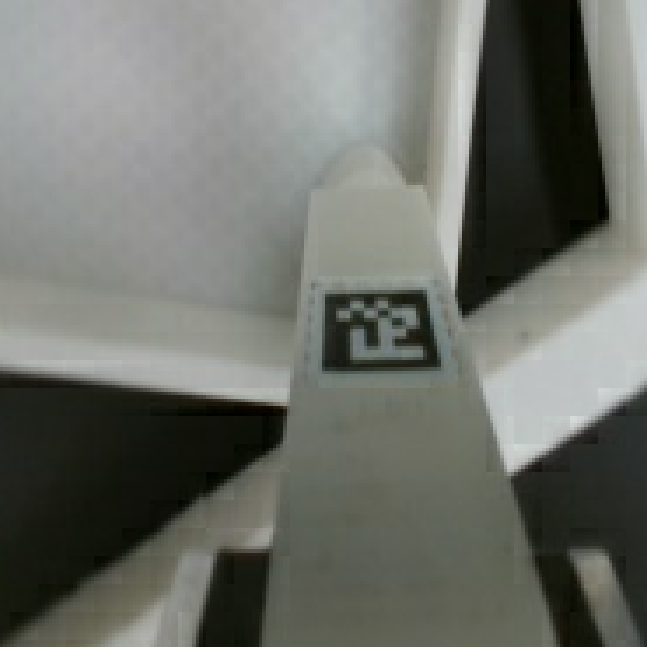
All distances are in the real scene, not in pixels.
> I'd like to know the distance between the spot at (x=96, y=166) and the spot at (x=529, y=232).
0.141 m.
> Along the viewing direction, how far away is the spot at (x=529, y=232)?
0.183 m.
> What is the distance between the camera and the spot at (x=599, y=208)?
0.182 m.
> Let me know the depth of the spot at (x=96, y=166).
0.177 m.
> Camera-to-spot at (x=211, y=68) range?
0.171 m.
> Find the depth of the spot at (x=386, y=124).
0.173 m.
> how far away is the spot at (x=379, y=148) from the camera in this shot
0.174 m.
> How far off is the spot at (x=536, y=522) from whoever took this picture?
0.204 m.
